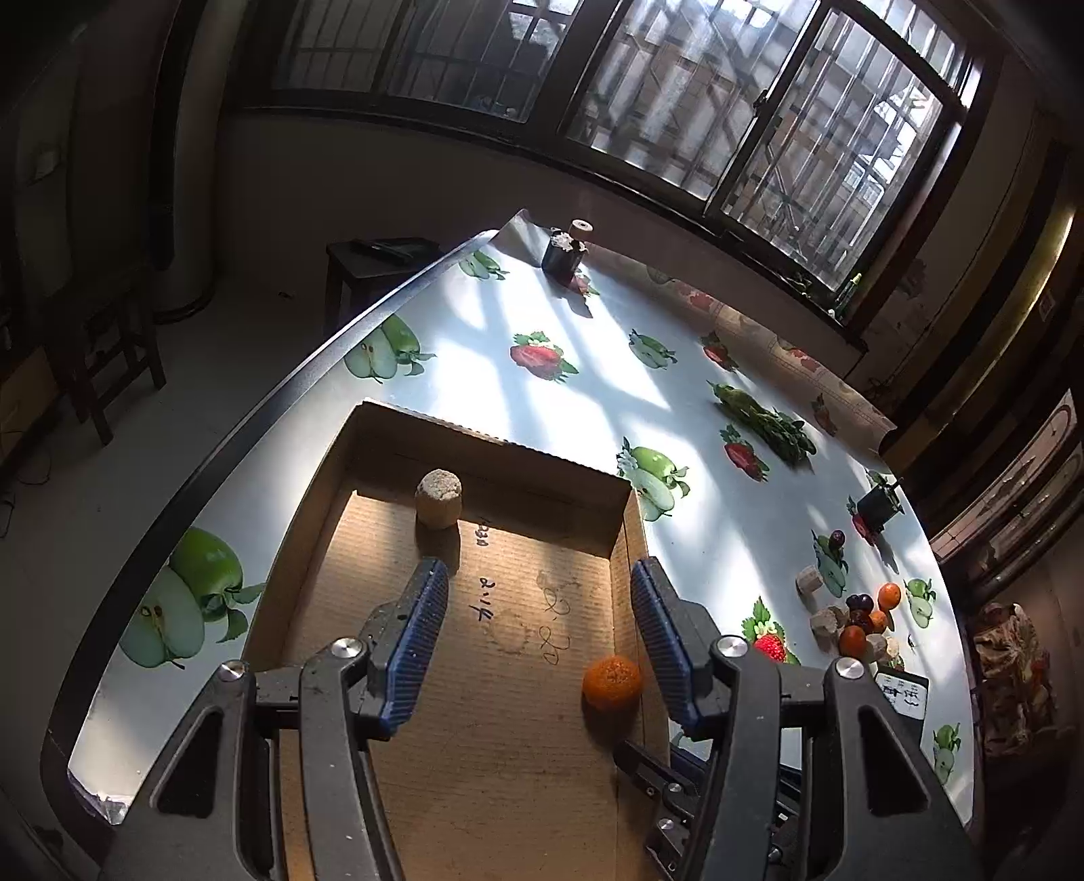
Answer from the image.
1. Looking at this image, is the beige chunk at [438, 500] too wide for a gripper whose fingers open to 0.01 m? Return JSON.
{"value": true}
2. Judging by the image, which way, down or up, should the cardboard box at [498, 781] go to reach the beige chunk? Return JSON.
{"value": "up"}
